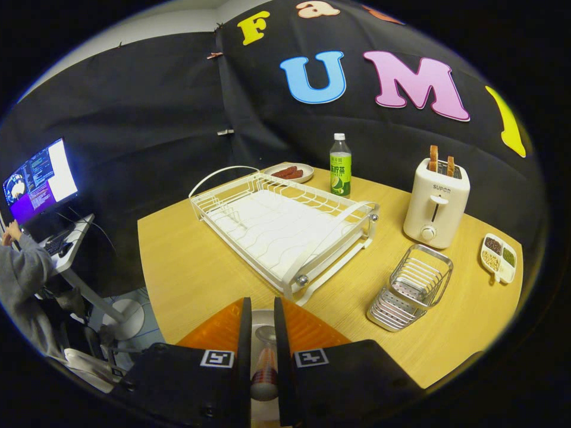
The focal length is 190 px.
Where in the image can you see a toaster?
[436,202]

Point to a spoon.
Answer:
[264, 356]

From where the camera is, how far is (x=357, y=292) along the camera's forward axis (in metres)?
0.27

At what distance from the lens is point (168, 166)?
0.90 m

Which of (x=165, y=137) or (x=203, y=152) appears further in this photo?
(x=203, y=152)

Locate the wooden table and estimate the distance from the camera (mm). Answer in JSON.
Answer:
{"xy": [187, 273], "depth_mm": 344}

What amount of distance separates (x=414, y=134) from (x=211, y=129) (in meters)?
1.02

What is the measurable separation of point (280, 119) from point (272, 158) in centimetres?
27.4

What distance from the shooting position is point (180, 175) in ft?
3.20

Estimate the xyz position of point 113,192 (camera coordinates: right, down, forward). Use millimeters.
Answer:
(-906, -146, 730)

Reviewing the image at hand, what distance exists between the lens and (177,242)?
0.45m

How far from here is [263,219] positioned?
0.46m

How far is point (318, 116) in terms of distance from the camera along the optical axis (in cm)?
71.6

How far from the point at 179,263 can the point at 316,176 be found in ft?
1.88

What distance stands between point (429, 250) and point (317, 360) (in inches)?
8.94

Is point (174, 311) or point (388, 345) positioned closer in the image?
point (388, 345)

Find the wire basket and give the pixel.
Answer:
[410,289]

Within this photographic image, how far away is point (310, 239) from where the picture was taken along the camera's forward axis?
15.14 inches

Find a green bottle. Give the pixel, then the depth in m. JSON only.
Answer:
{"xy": [340, 167], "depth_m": 0.480}

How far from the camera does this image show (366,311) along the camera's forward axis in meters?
0.23

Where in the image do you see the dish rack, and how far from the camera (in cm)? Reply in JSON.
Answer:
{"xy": [283, 226], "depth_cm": 43.2}

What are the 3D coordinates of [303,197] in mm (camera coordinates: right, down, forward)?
(51, -56, 561)

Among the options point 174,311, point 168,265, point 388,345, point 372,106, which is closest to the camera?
point 388,345
